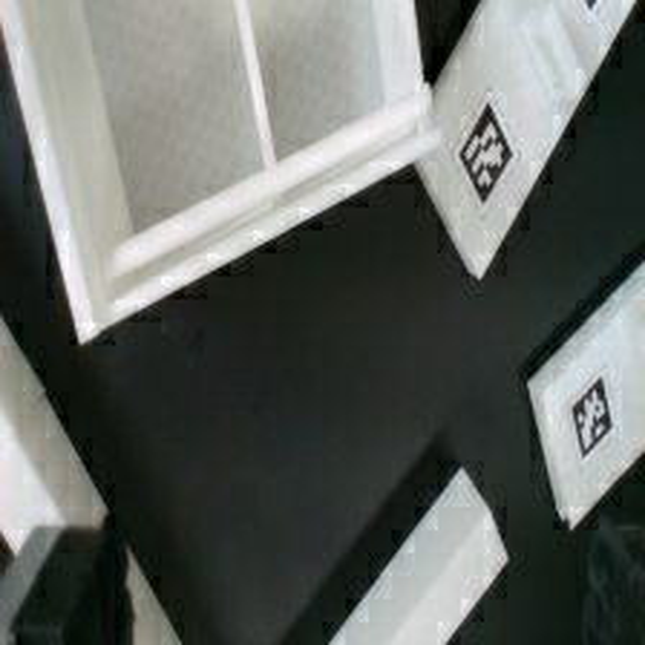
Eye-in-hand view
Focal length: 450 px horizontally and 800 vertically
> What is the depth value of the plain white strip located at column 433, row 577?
228 millimetres
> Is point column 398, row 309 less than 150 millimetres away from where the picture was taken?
No
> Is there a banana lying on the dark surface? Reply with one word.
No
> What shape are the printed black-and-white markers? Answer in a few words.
Square, seen at an angle.
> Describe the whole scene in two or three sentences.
Several white parts are spread over a dark, plain surface. A large framed piece with a divider inside is at the top left, and two pieces on the right carry black-and-white printed markers. Dark parts, probably the gripper's fingers, show at the bottom corners.
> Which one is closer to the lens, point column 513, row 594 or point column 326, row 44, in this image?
Point column 326, row 44
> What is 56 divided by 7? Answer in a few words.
It is 8.
